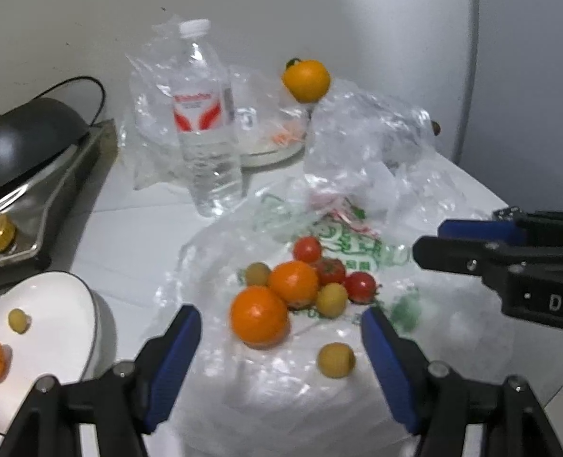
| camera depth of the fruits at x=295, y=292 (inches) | 8.5 |
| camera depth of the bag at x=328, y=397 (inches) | 6.7 |
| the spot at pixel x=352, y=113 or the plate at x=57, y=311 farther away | spot at pixel x=352, y=113 |
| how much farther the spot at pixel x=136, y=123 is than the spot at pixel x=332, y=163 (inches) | 2.1 |
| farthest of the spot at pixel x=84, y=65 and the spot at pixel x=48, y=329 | spot at pixel x=84, y=65 |
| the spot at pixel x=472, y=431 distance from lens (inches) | 5.3 |
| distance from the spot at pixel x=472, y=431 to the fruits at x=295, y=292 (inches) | 6.9 |
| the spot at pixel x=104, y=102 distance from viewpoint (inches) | 20.2 |
